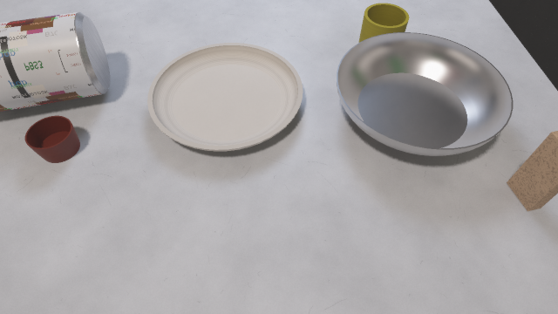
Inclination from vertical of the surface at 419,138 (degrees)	90 deg
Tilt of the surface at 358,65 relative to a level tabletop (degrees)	49 deg
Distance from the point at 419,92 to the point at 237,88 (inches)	7.0 in
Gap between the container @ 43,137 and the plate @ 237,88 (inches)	2.5 in
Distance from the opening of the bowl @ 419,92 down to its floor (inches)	1.2 in
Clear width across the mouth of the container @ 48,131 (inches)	1.4 in
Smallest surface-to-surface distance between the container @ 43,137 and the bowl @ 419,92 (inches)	8.9 in
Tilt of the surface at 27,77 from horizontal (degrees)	71 deg
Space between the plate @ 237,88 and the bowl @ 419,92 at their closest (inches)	1.3 in
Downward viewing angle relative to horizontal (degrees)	53 deg
